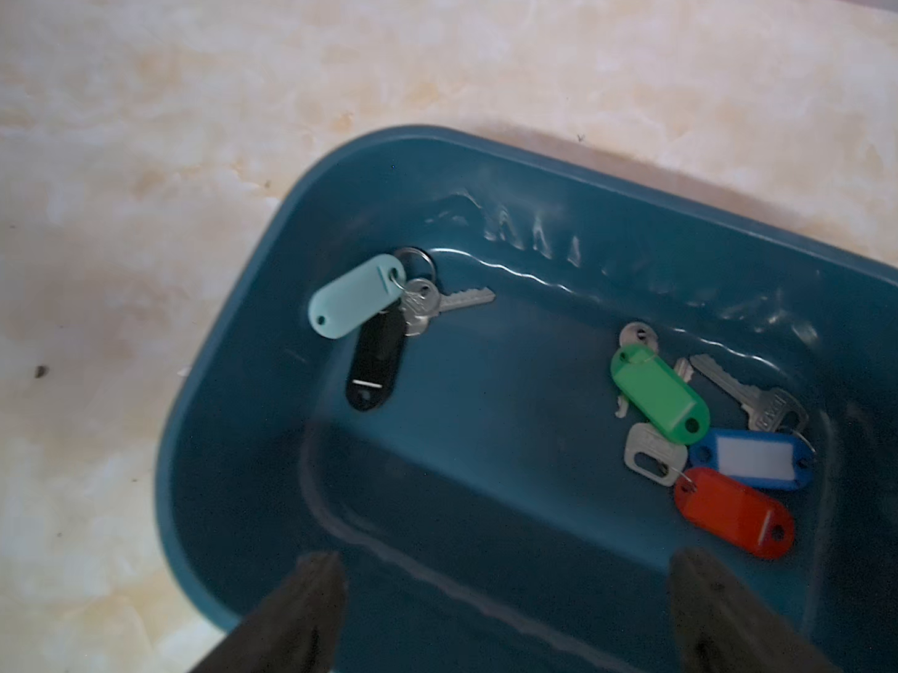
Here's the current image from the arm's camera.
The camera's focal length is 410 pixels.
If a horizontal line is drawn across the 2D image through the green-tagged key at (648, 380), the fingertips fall below it.
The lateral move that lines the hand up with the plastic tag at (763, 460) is 10.8 cm right.
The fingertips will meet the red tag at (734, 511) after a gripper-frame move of 9.4 cm right, 4.3 cm down and 6.1 cm forward.
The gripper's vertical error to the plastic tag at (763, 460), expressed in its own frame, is 2.9 cm down.
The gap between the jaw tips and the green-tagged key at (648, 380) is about 11.4 cm.
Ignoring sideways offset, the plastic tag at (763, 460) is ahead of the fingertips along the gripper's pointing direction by 7.4 cm.
